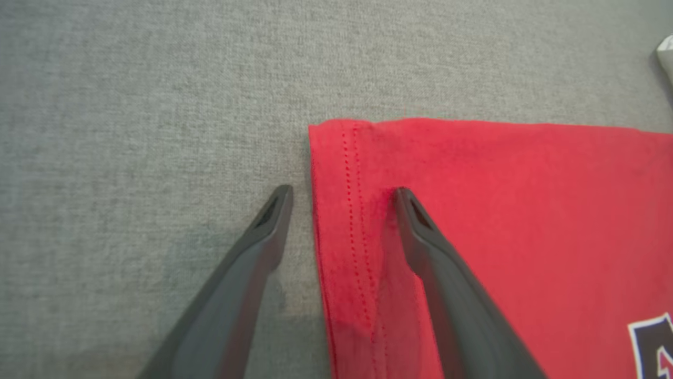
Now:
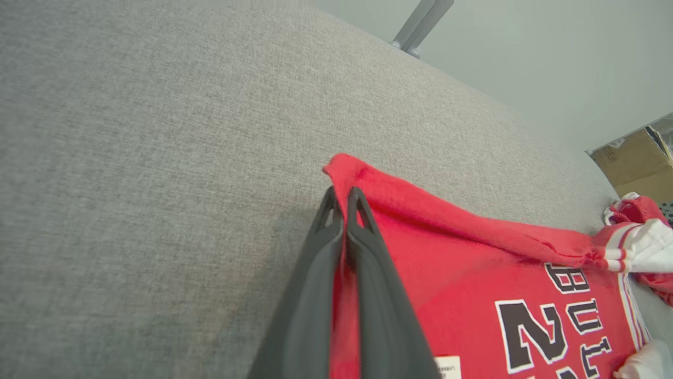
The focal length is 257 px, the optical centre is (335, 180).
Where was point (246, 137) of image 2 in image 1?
[244, 145]
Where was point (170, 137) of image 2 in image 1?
[135, 174]
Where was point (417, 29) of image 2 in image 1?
out of view
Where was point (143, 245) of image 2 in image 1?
[136, 344]
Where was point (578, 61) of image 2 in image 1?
out of view
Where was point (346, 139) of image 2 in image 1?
[398, 108]
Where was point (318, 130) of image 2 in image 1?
[353, 104]
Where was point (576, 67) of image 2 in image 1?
out of view
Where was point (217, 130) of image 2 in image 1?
[200, 145]
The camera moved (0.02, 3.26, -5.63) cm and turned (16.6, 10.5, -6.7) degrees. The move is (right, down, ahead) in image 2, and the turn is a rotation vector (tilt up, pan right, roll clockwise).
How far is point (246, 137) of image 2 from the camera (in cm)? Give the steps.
Same point in image 1: (244, 145)
Lens distortion: small
Without the rotation = (244, 145) rotated by (-16.6, -10.5, 6.7) degrees = (188, 206)
Disparity in y = 206 - 137 = 69 px
Pixels from centre = 206 - 180 = 26 px
Depth = (focal length * move down - pixels from centre * move ahead) / disparity = (257 * 3.26 - 26 * (-5.63)) / 69 = (837.82 - (-146.38)) / 69 = 984.2 / 69 = 14.3 cm
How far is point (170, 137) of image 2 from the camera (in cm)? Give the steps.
Same point in image 1: (135, 174)
Lens distortion: small
Without the rotation = (135, 174) rotated by (-16.6, -10.5, 6.7) degrees = (37, 224)
Disparity in x = 37 - 170 = -133 px
Pixels from centre = 37 - 335 = -298 px
Depth = (focal length * move right - pixels from centre * move ahead) / disparity = (257 * 0.02 - (-298) * (-5.63)) / (-133) = (5.14 - 1677.74) / (-133) = -1672.6 / (-133) = 12.6 cm
